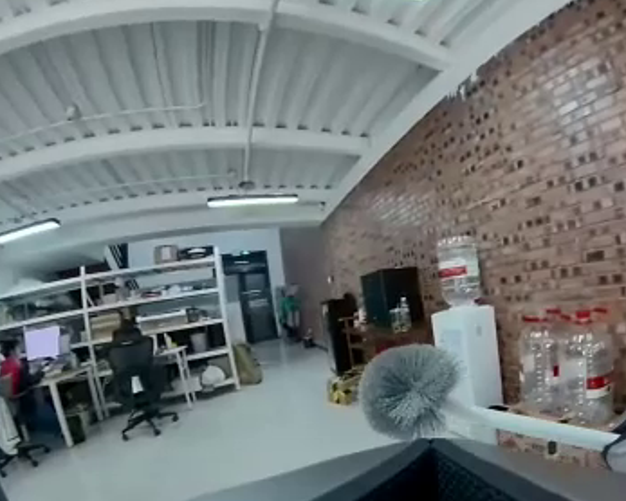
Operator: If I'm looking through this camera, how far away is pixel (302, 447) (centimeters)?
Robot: It's roughly 178 cm from the lens.
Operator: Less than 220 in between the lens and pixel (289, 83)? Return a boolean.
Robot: True
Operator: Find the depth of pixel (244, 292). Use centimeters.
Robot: Looks like 584 cm.
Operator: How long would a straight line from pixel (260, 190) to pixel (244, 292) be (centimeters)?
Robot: Around 221 cm, point to point.
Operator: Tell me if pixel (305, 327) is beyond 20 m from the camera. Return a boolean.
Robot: False
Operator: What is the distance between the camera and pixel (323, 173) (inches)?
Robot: The camera is 173 in from pixel (323, 173).
